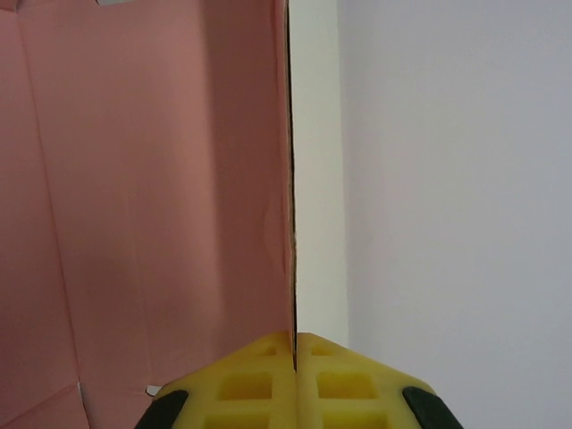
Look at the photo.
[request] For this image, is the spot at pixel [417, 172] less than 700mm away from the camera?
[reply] yep
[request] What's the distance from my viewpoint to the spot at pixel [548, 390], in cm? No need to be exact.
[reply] around 46cm
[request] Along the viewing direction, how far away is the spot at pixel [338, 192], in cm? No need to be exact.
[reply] around 49cm
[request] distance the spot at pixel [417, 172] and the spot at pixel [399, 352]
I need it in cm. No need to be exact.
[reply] around 28cm
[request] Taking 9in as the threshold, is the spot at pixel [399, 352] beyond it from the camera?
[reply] yep
